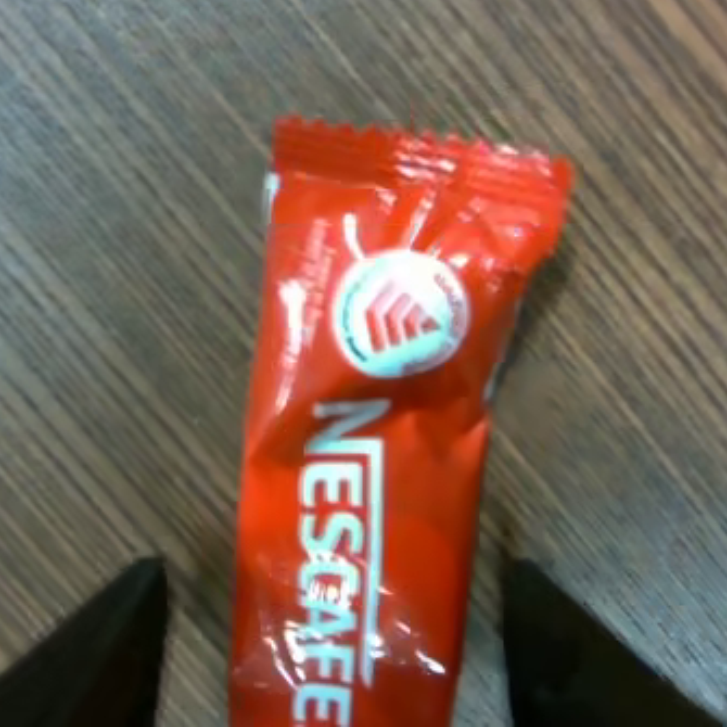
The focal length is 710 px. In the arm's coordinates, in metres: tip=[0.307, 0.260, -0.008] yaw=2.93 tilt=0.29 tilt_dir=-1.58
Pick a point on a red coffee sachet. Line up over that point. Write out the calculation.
Red coffee sachet: pixel (385, 445)
Going straight down, the gripper lands at: (332, 592)
Gap right in the picture ≈ 0.007 m
Gap up in the picture ≈ 0.025 m
Picture right, in the arm's axes = (cos(yaw), sin(yaw)) = (cos(2.93), sin(2.93)) = (-0.978, 0.210)
Picture up, in the arm's axes = (-sin(yaw), cos(yaw)) = (-0.210, -0.978)
Move = gap right × picture right + gap up × picture up = 0.007 × (-0.978, 0.210) + 0.025 × (-0.210, -0.978) = (-0.012, -0.023) m
Goal = tip + move = (0.307, 0.260) + (-0.012, -0.023) = (0.295, 0.237) m
Distance to move = √((-0.012)² + (-0.023)²) = 0.026 m
Lined up before moving (within 0.02 m)? 0.026 ≥ 0.02, so no
